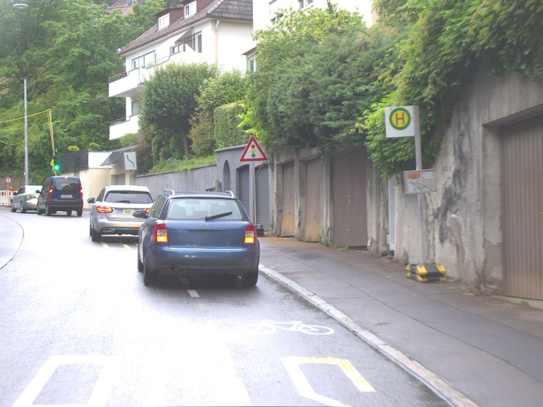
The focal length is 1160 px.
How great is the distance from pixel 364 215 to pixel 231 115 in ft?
71.7

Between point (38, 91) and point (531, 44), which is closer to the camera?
point (531, 44)

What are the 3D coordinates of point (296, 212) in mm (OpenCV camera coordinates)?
(681, 237, 32324)

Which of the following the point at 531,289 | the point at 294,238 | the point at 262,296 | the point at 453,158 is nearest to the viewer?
the point at 531,289

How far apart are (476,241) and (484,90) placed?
2113 mm

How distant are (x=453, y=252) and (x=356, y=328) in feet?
17.1

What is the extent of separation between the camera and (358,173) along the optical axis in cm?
2491

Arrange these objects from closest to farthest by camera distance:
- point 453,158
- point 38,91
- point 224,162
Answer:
point 453,158 → point 224,162 → point 38,91

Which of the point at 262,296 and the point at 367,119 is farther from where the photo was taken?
the point at 367,119

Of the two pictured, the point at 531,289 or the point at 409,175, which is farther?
the point at 409,175

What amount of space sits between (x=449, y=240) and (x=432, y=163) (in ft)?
4.76

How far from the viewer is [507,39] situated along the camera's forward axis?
1396 cm

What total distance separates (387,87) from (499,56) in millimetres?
6243

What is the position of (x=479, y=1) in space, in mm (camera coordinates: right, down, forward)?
(2630, -2534, 14754)

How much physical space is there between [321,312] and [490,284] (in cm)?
276

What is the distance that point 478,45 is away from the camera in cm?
1496

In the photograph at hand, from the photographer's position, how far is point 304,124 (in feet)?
80.5

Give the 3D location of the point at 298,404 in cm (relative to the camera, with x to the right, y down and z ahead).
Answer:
(19, 140, 817)

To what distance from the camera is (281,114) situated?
2661cm

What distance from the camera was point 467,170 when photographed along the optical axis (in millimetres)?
17027

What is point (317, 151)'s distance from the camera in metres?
29.0

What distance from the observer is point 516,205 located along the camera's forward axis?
15435mm

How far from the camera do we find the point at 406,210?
21.1 m
